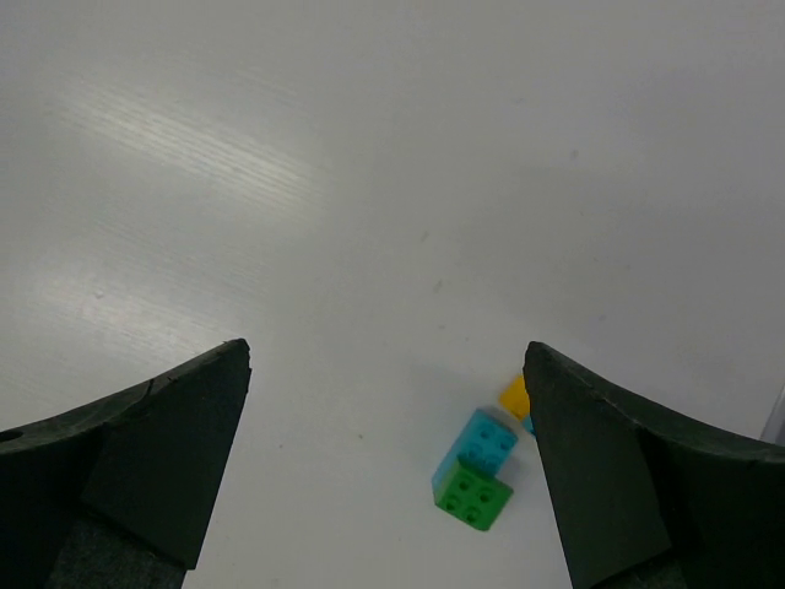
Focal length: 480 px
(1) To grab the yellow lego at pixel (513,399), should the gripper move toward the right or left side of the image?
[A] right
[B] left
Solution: A
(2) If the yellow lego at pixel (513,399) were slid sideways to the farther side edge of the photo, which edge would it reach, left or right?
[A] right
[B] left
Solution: B
